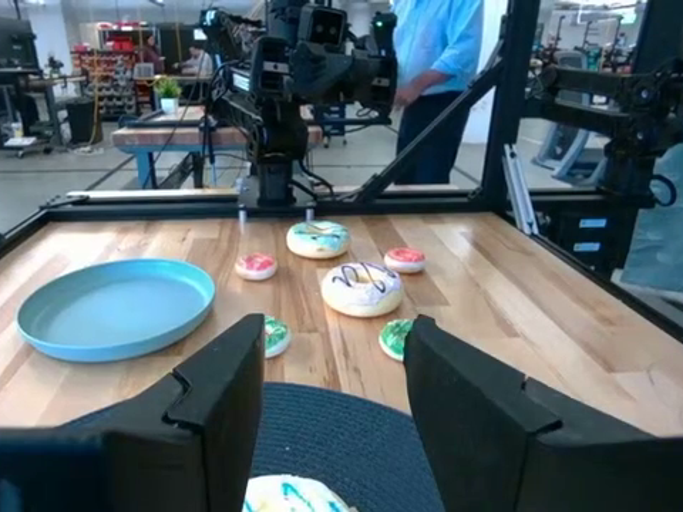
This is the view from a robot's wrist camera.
1. What's the distance to the surface at (56, 302) from the camera position?
A) 6.2 in
B) 30.8 in
C) 10.6 in
D) 18.0 in
D
2. Camera-to-surface at (185, 340) range?
A) 3.4 in
B) 7.5 in
C) 16.3 in
C
3. Estimate the distance between the camera and the surface at (438, 241).
A) 17.2 in
B) 41.1 in
C) 26.6 in
C
4. Would the surface at (225, 107) be more than 50 in from the camera in this shot?
A) Yes
B) No
B
